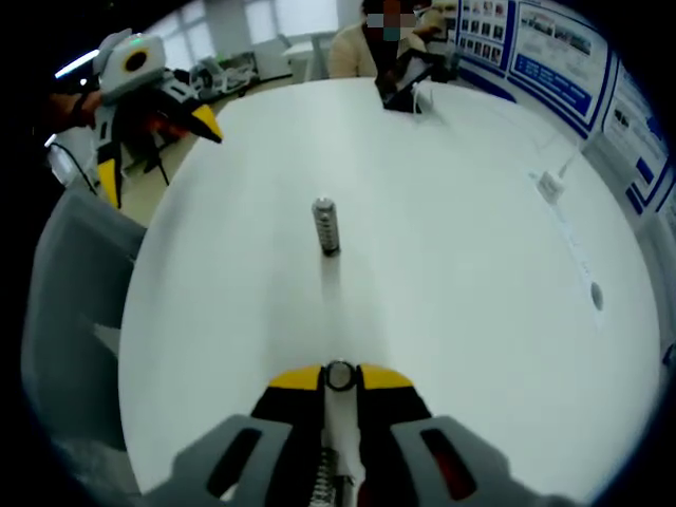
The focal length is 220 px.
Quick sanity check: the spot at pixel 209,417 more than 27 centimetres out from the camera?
No.
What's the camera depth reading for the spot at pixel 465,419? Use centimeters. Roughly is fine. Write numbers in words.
Eleven centimetres.
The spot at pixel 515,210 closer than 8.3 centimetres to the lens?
No.
